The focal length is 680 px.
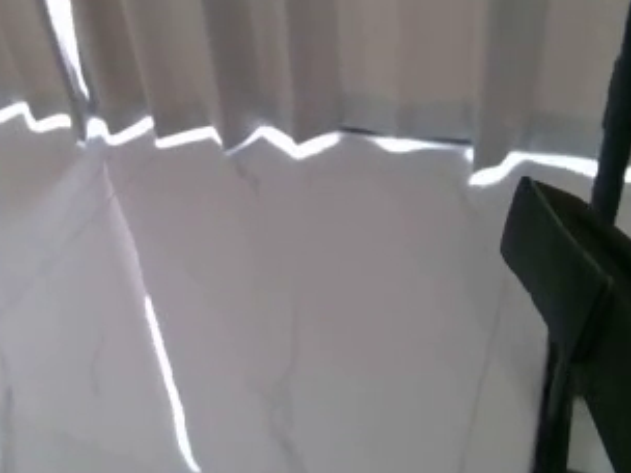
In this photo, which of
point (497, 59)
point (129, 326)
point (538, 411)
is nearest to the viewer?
point (538, 411)

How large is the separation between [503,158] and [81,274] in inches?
33.52

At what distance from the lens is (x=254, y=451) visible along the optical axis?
0.91 m

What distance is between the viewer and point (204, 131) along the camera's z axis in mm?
1550

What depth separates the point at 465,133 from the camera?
1.45 meters

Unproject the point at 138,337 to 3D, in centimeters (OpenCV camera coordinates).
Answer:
(-29.1, 16.6, 107.2)

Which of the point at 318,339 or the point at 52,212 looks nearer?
the point at 318,339

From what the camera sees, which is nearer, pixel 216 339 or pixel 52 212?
pixel 216 339

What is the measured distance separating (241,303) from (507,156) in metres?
0.63

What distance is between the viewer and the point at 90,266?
1.22 metres

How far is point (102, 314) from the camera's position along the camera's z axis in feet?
3.66

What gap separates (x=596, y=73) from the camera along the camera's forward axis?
1.31m

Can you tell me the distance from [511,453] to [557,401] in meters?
0.09

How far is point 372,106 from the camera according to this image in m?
1.49

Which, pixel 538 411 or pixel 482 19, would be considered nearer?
pixel 538 411

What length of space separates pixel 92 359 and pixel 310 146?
2.301 feet

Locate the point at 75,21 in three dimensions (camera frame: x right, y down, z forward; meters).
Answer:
(-0.528, -0.476, 1.409)

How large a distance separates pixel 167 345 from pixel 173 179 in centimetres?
48.1

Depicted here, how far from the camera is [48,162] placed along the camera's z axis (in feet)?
4.93

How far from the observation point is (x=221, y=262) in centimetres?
121.9

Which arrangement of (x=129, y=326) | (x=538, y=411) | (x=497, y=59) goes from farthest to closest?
(x=497, y=59) > (x=129, y=326) > (x=538, y=411)

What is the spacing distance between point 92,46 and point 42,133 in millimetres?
299

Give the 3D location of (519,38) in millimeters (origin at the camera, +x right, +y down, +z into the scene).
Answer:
(359, -358, 1278)
